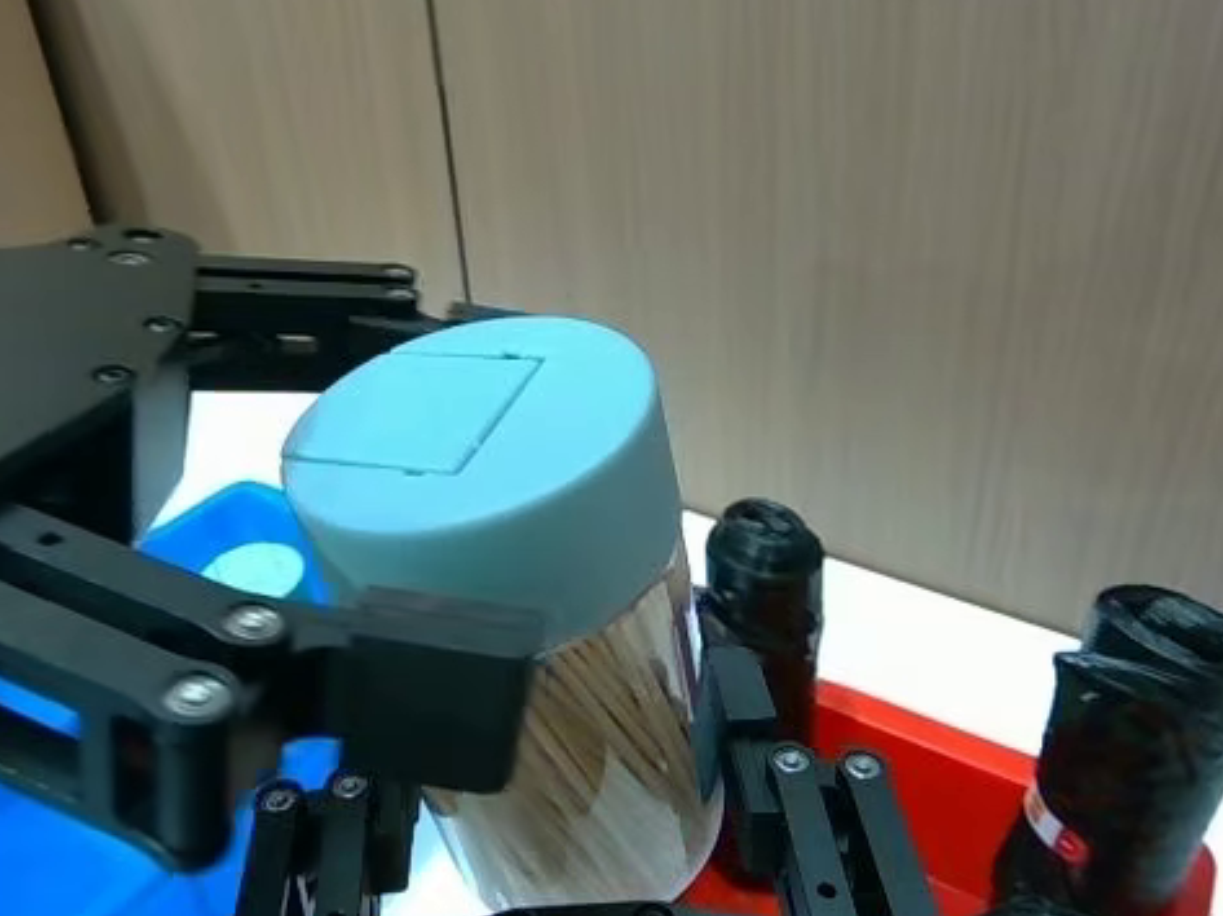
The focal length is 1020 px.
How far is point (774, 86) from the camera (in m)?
0.48
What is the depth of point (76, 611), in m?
0.10
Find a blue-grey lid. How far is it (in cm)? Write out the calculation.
Position in the image: (484, 464)
Endpoints: (302, 524), (670, 454)
Span in pixels = √((670 − 302)² + (524 − 454)²) = 375 px
True span ≈ 4.2 cm
Depth = focal length × true span / span in pixels = 1020 × 4.2 / 375 = 11.4 cm
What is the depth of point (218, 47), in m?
0.70
